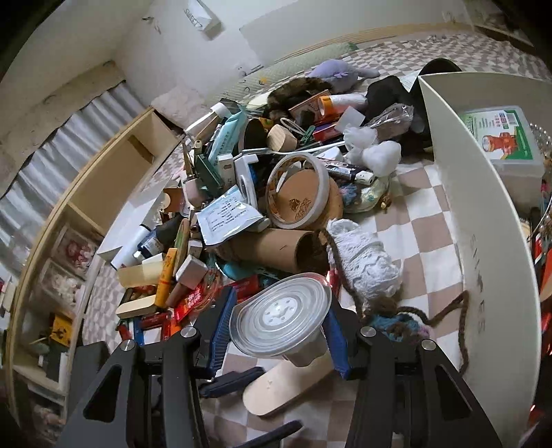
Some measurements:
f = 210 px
> Is point (120, 314) less than 20 centimeters from the camera? Return a boolean.
False
> Is point (128, 124) less than 32 centimeters from the camera? Return a boolean.
False
> Is point (352, 219) less than 50 centimeters from the camera? Return a boolean.
True
> Is point (137, 109) less than 64 centimeters from the camera? Return a boolean.
False
> Is point (412, 280) less than 6 centimeters from the camera? Return a boolean.
False
> Is point (399, 156) less than 9 centimeters from the camera? Return a boolean.
False
